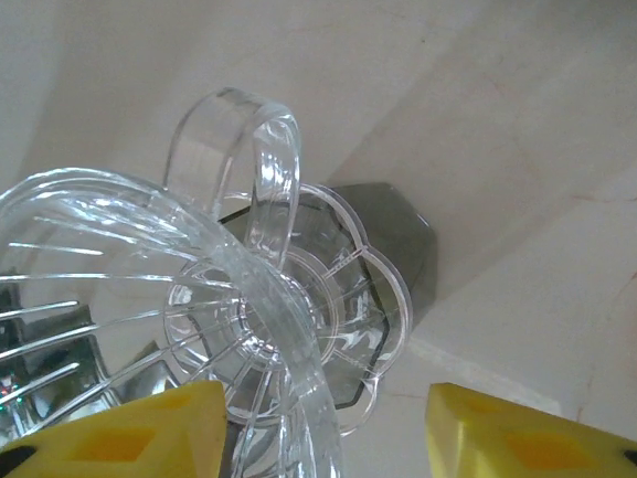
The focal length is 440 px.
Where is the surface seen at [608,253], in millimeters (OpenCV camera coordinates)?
(133, 7, 196)

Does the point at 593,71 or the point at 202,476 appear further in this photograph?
the point at 593,71

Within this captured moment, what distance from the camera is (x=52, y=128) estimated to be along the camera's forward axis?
1.063ft

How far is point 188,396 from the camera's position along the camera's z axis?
8.0 cm

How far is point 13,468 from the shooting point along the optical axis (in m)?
0.06

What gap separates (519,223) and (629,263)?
5.0cm

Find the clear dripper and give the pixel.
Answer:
(234, 312)

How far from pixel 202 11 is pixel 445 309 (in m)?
0.22

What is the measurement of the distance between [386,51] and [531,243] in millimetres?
119

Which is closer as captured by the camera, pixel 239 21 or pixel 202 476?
pixel 202 476

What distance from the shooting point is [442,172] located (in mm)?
219

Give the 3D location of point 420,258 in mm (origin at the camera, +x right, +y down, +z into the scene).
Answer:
(54, 11, 231)

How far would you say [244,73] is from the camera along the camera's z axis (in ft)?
0.83

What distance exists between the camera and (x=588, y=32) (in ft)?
0.61

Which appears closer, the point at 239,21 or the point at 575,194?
the point at 575,194

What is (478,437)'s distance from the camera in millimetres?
66

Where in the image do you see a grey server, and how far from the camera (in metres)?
(405, 247), 0.233 metres

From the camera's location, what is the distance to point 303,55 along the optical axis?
23.8 cm

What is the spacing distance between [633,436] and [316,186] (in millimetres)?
201
